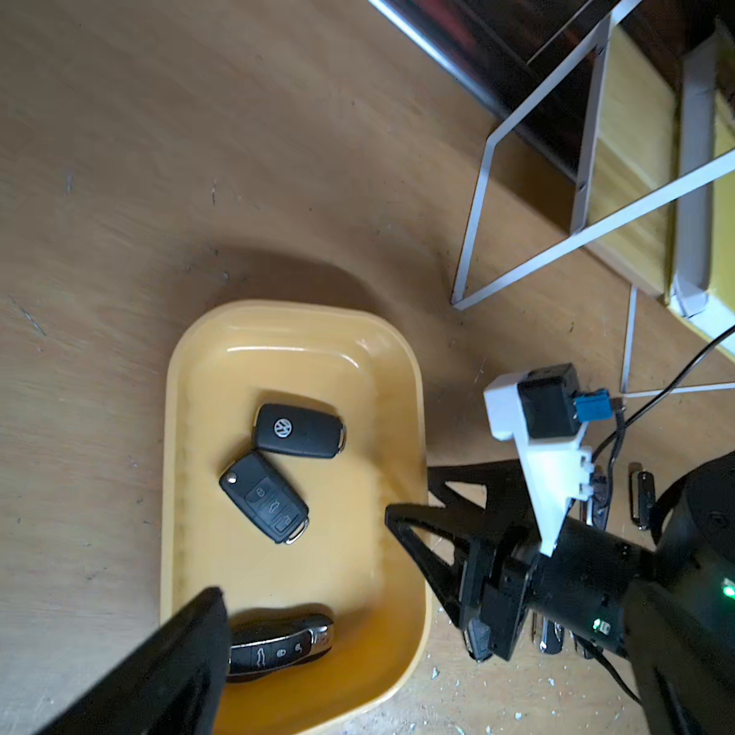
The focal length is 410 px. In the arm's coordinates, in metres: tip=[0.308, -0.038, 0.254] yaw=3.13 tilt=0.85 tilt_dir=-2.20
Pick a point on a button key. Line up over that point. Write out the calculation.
Button key: pixel (264, 495)
Where the gripper would land: (238, 507)
Offset right in the image: about 0.016 m
Offset up in the image: about 0.007 m
Image right, in the arm's axes = (cos(yaw), sin(yaw)) = (cos(3.13), sin(3.13)) = (-1.000, 0.012)
Image up, in the arm's axes = (-sin(yaw), cos(yaw)) = (-0.012, -1.000)
Move = offset right * image right + offset up * image up = 0.016 * (-1.000, 0.012) + 0.007 * (-0.012, -1.000) = (-0.016, -0.007) m
New position = tip + move = (0.308, -0.038) + (-0.016, -0.007) = (0.292, -0.045) m
Distance to move = sqrt((-0.016)^2 + (-0.007)^2) = 0.017 m
Lined up to begin with (within 0.02 m)? 0.017 < 0.02, so yes
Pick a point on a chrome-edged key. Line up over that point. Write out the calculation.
Chrome-edged key: pixel (277, 642)
Where the gripper would land: (238, 507)
Offset right in the image: about 0.030 m
Offset up in the image: about -0.085 m
Image right, in the arm's axes = (cos(yaw), sin(yaw)) = (cos(3.13), sin(3.13)) = (-1.000, 0.012)
Image up, in the arm's axes = (-sin(yaw), cos(yaw)) = (-0.012, -1.000)
Move = offset right * image right + offset up * image up = 0.030 * (-1.000, 0.012) + (-0.085) * (-0.012, -1.000) = (-0.029, 0.085) m
New position = tip + move = (0.308, -0.038) + (-0.029, 0.085) = (0.279, 0.047) m
Distance to move = sqrt((-0.029)^2 + 0.085^2) = 0.090 m
Lined up to begin with (within 0.02 m)? 0.090 >= 0.02, so no
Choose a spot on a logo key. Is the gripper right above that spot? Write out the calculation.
Logo key: pixel (298, 430)
Where the gripper would land: (238, 507)
Offset right in the image: about 0.037 m
Offset up in the image: about 0.050 m
Image right, in the arm's axes = (cos(yaw), sin(yaw)) = (cos(3.13), sin(3.13)) = (-1.000, 0.012)
Image up, in the arm's axes = (-sin(yaw), cos(yaw)) = (-0.012, -1.000)
Move = offset right * image right + offset up * image up = 0.037 * (-1.000, 0.012) + 0.050 * (-0.012, -1.000) = (-0.038, -0.050) m
New position = tip + move = (0.308, -0.038) + (-0.038, -0.050) = (0.270, -0.088) m
Distance to move = sqrt((-0.038)^2 + (-0.050)^2) = 0.063 m
Lined up (within 0.02 m)? 0.063 >= 0.02, so no
